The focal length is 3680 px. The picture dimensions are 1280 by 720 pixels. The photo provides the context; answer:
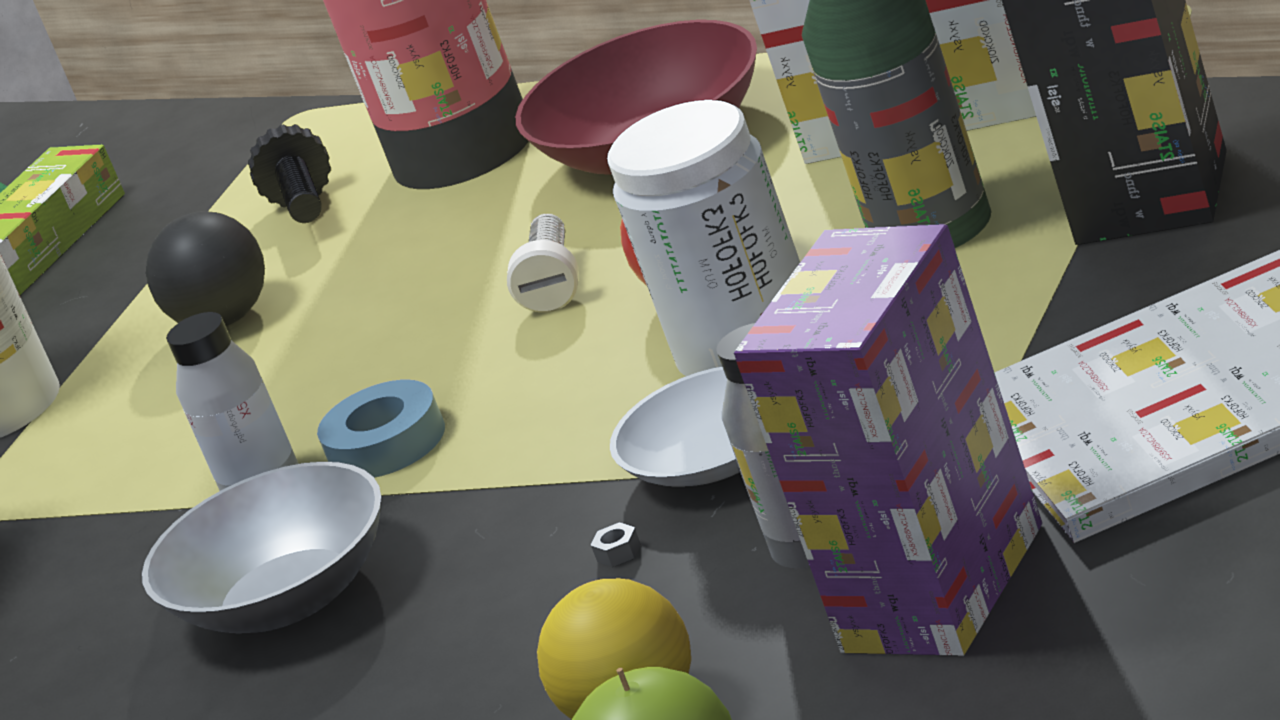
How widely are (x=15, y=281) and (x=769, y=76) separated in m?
0.470

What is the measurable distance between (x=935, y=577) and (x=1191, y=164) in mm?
348

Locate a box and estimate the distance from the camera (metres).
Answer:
[891,439], 1.517 metres

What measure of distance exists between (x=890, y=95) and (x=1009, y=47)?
0.477 ft

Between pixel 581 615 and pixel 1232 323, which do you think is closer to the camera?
pixel 581 615

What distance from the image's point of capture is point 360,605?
5.797 ft

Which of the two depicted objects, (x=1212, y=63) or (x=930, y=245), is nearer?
(x=930, y=245)

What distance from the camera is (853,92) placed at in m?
1.841

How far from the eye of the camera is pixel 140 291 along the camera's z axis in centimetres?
215.8

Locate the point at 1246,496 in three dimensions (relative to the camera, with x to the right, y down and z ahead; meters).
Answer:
(0.265, 0.060, 1.605)

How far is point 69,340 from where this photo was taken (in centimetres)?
213.1

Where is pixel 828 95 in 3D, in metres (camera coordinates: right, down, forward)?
(0.095, -0.133, 1.855)

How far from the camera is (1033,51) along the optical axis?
1.790 metres

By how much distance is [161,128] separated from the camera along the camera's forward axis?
2.363 m

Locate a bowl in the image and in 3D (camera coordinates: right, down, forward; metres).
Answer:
(266,548), at (-0.186, 0.094, 1.828)

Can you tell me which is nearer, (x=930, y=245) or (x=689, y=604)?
(x=930, y=245)

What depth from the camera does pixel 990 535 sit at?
1.592m

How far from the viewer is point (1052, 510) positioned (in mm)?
1641

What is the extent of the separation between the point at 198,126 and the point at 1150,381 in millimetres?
853
